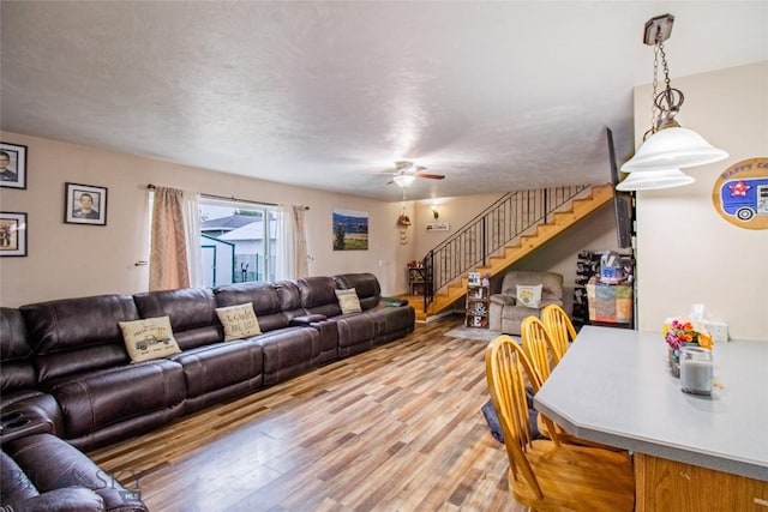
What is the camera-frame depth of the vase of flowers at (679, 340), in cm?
146.6
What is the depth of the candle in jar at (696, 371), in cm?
122.6
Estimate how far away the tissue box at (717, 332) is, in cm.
195.0
